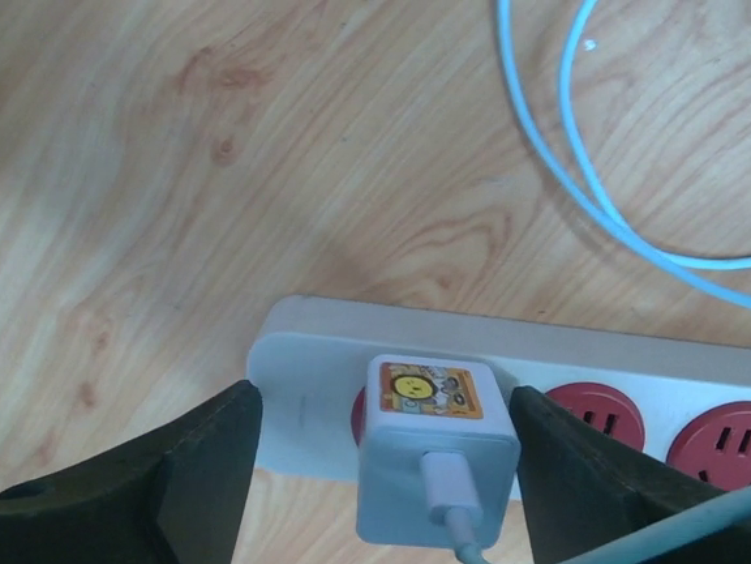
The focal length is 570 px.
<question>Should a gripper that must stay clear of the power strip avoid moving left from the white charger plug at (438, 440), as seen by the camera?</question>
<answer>No</answer>
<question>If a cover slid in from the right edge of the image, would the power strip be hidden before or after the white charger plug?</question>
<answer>Before</answer>
